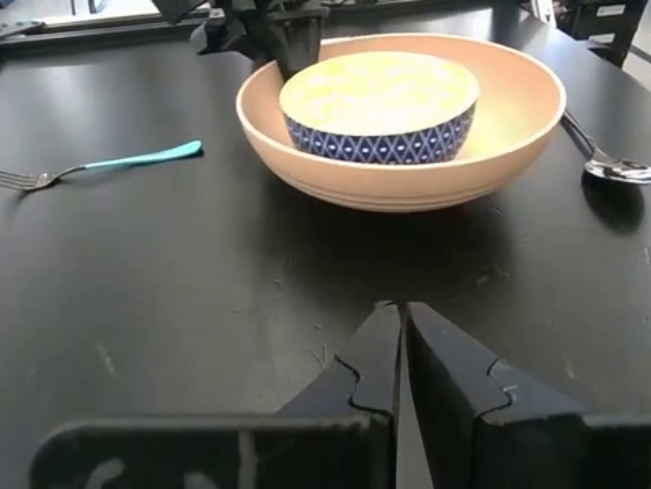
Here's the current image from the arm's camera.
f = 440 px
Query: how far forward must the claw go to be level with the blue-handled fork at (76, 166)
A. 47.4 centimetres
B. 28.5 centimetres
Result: B. 28.5 centimetres
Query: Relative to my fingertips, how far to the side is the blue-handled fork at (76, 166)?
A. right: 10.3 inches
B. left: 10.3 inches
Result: B. left: 10.3 inches
